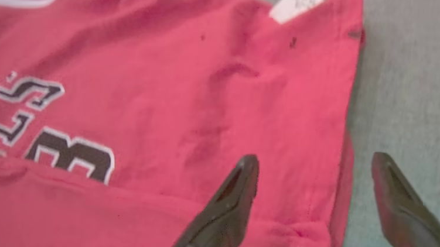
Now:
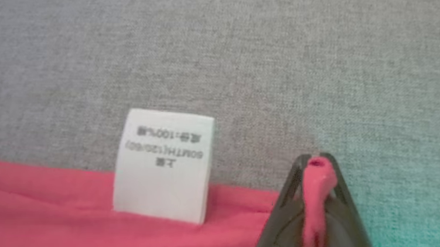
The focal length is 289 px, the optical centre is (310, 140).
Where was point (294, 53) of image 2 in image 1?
[396, 47]
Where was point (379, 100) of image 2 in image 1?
out of view
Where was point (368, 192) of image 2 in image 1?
[437, 140]
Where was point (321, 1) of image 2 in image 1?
[417, 12]
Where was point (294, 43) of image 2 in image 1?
[396, 40]
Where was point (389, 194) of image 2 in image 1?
out of view
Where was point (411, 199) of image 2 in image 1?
out of view
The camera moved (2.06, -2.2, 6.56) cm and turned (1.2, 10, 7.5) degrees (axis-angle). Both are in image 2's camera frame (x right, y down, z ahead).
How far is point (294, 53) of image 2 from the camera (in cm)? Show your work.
In image 1: (396, 47)
Lens distortion: small
Without the rotation = (396, 47) rotated by (-1.2, -10, -7.5) degrees = (331, 50)
Shift in x = 331 - 294 = 37 px
Pixels from centre = 331 - 310 = 21 px
Depth = (focal length × move right - pixels from centre × move ahead) / shift = (289 × 2.06 - 21 × 6.56) / 37 = (595.34 - 137.76) / 37 = 457.58 / 37 = 12.4 cm
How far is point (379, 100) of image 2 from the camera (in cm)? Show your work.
In image 1: out of view, so can't triangulate
Depth ≈ 11.5 cm
